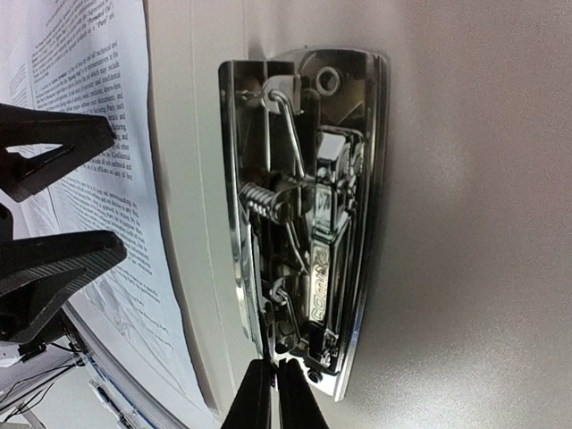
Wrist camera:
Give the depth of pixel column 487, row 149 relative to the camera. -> 42 mm
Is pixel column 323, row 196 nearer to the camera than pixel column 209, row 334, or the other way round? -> Pixel column 323, row 196
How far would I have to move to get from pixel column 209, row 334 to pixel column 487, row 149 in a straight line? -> 119 mm
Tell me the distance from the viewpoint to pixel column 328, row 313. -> 70 mm
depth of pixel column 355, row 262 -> 62 mm
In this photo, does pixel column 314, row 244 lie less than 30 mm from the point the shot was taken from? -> No
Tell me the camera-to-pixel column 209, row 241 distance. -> 95 mm
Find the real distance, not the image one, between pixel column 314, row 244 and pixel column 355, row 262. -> 10 mm
